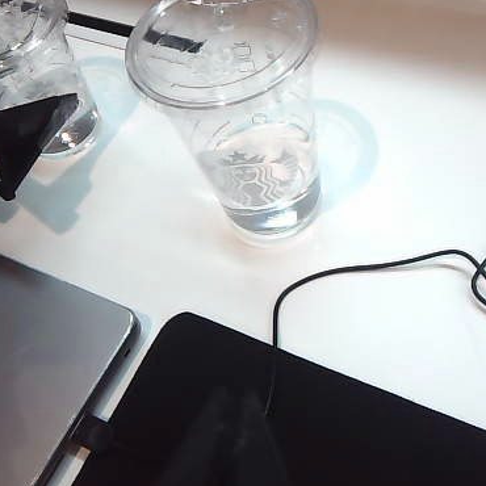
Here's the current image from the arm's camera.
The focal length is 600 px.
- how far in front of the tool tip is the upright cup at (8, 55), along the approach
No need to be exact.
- About 30 centimetres
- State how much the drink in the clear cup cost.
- The photo doesn't show what the drink cost, so I can't tell.
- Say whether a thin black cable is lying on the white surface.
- Yes, a thin black cable curves across the white surface.
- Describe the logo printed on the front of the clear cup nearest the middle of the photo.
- A crowned figure with wavy hair
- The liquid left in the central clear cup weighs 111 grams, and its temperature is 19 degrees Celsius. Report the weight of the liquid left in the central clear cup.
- The liquid left in the central clear cup weighs 111 grams.
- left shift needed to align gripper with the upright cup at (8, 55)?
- Yes
